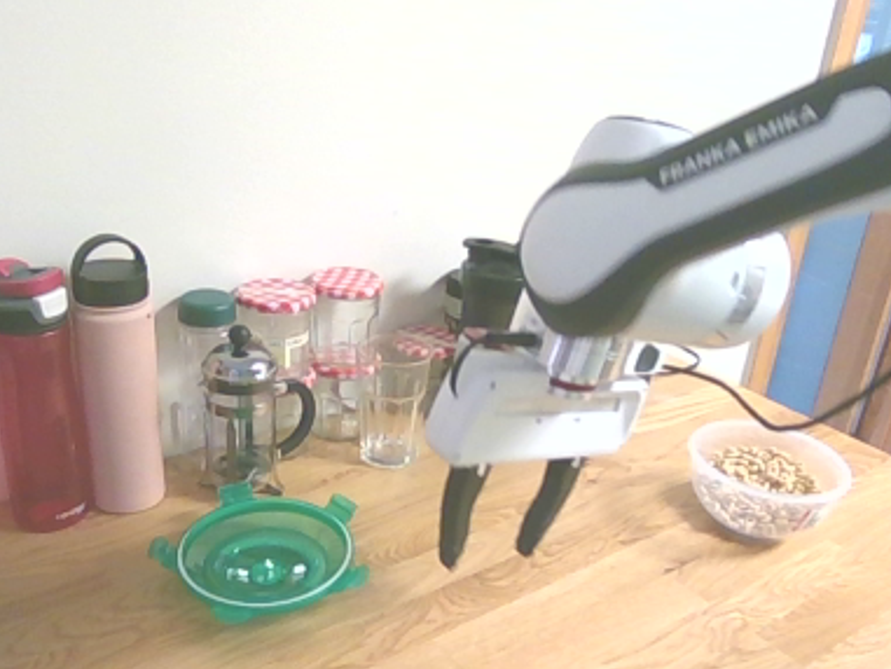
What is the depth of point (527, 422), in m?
0.669
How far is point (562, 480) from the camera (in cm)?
73.8
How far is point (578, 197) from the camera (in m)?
0.507
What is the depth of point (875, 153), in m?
0.400
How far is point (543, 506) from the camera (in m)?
0.754
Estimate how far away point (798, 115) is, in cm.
42.4
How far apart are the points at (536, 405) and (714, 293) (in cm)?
17.7
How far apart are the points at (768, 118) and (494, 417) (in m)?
0.278
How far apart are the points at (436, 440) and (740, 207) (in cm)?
27.2
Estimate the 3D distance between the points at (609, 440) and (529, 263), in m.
0.254
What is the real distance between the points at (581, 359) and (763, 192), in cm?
22.1
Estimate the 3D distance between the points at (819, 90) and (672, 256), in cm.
9.9
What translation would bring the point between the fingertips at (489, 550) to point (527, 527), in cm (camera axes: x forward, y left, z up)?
2.3, -3.3, 1.6
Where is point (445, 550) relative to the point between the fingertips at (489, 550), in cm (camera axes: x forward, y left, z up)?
-2.9, 3.7, 0.5
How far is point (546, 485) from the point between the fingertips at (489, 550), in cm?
7.0
